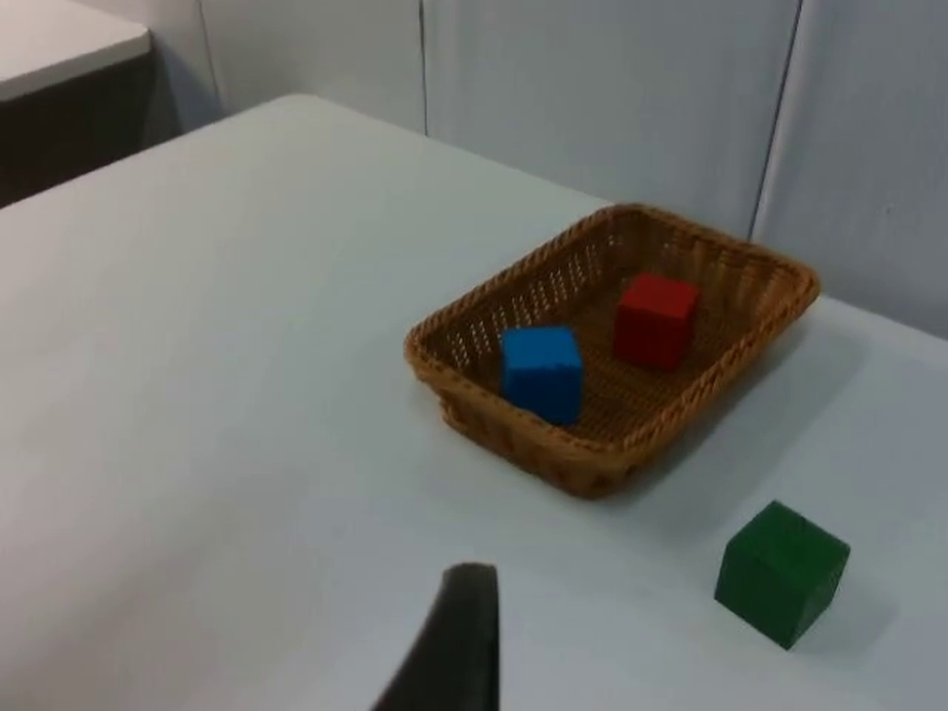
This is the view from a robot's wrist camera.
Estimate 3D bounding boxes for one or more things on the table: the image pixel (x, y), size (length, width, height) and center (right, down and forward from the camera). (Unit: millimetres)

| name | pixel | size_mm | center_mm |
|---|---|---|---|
| green cube | [781, 571] | [53, 48, 49] | [173, 128, 509] |

